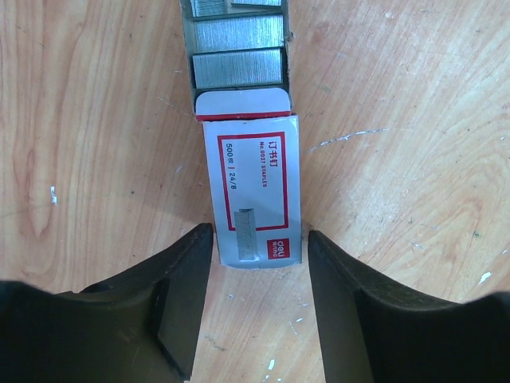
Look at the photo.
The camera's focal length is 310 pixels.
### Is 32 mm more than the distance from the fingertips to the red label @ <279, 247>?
yes

